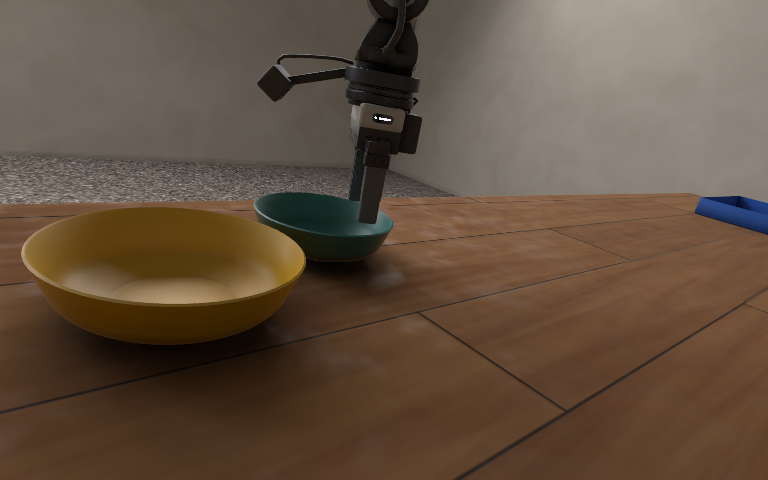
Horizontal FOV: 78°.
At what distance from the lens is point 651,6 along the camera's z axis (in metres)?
3.496

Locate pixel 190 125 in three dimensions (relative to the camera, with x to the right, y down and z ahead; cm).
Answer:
(-165.8, -98.1, 410.4)

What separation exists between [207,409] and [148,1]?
164.58 inches

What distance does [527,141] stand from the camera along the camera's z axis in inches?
170.47

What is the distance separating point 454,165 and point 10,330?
15.975 ft

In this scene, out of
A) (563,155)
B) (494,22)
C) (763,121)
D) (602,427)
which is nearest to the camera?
(602,427)

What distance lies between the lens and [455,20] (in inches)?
190.65

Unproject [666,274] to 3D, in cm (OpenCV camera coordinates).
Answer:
(39.0, 4.8, 66.2)

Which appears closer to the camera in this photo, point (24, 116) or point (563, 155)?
point (24, 116)

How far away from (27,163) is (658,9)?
4582 millimetres

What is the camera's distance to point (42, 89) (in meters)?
3.373

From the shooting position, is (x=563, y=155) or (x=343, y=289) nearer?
(x=343, y=289)

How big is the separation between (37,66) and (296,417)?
13.330ft

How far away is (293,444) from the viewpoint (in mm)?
239

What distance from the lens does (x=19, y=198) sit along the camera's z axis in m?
2.654

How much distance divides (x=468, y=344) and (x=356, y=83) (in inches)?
9.56

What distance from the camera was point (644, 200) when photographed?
1340 millimetres

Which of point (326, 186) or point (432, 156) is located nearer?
point (326, 186)

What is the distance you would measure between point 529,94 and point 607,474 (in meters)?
4.427

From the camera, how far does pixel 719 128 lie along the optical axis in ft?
10.623

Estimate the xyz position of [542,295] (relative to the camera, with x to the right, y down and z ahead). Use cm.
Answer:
(16.5, 5.8, 49.7)

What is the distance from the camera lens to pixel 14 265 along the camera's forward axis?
35.4cm

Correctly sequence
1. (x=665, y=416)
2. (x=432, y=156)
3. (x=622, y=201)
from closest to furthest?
(x=665, y=416) < (x=622, y=201) < (x=432, y=156)
